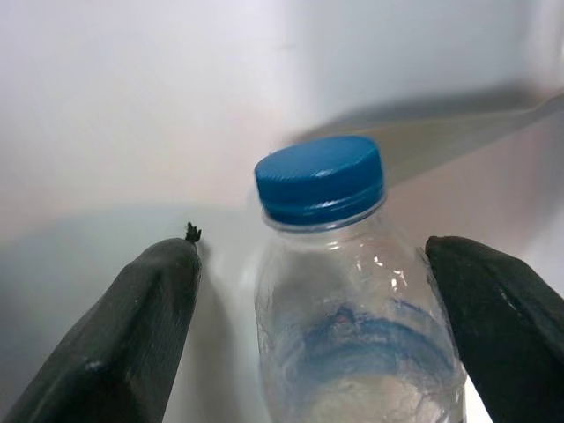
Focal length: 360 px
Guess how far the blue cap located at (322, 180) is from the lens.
7.0 cm
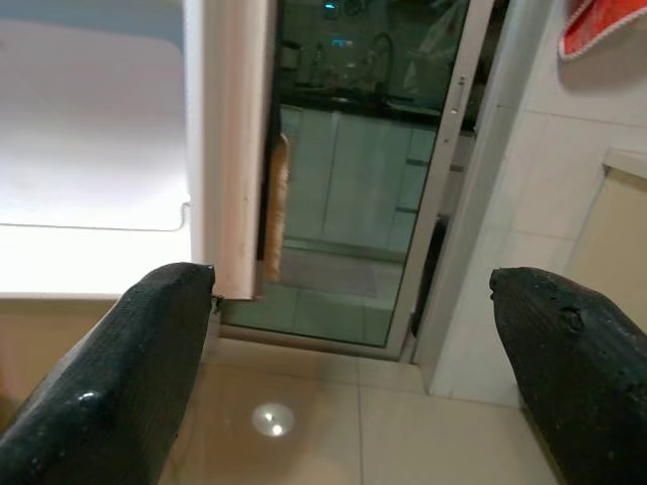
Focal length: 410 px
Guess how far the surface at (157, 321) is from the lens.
6.8 cm
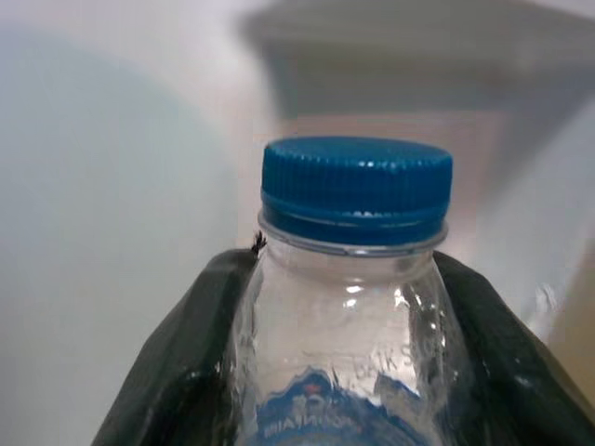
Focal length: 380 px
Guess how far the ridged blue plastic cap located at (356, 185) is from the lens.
6.0 cm
